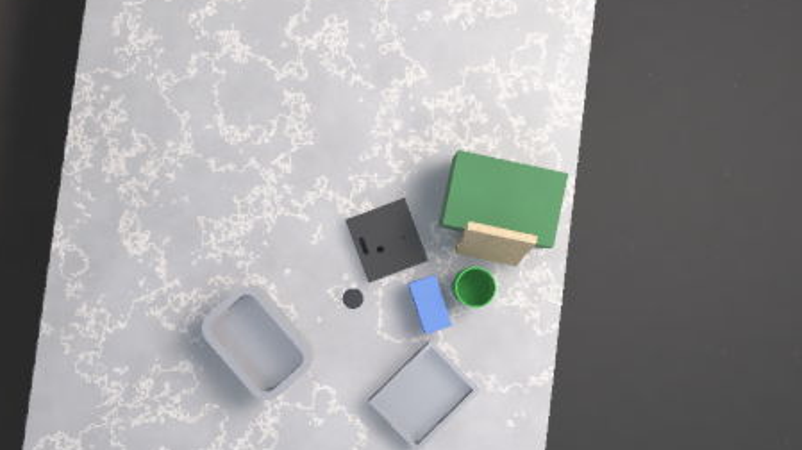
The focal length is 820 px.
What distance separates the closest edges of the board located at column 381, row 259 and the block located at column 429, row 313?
1.5 centimetres
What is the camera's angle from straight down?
4 degrees
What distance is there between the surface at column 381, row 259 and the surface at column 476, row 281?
10.4 centimetres
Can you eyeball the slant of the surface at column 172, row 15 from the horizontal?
0 degrees
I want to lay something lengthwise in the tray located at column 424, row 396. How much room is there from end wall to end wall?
8.2 centimetres
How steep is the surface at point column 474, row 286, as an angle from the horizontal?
0 degrees
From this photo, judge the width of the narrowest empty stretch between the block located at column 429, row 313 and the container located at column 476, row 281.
1.3 centimetres
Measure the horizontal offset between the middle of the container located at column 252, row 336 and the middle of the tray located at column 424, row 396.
18.2 centimetres
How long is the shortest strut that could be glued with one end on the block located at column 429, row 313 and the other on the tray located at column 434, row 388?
0.8 centimetres
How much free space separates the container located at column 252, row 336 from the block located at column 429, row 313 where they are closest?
11.7 centimetres
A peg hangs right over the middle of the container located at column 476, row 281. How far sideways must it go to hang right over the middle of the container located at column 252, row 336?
23.1 centimetres
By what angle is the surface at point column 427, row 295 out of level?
0 degrees
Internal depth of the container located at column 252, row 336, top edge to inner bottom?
3.1 centimetres
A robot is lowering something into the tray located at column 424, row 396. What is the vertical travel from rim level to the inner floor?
1.4 centimetres
